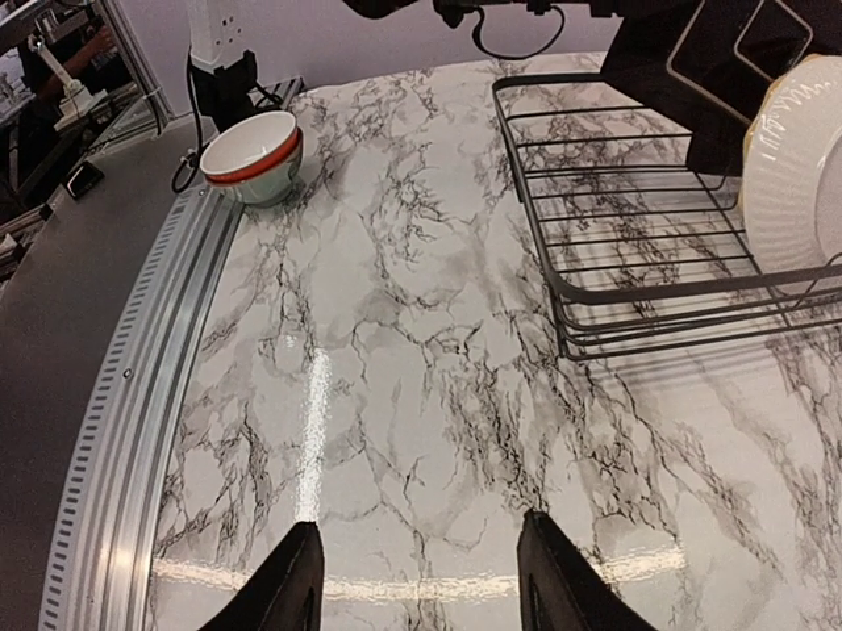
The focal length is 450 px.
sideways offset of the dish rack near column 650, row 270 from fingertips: 7.8 in to the right
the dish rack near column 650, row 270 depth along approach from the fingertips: 10.3 in
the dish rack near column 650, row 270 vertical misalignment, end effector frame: 1.3 in down
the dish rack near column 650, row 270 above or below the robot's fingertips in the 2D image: above
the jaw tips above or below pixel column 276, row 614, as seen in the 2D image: above
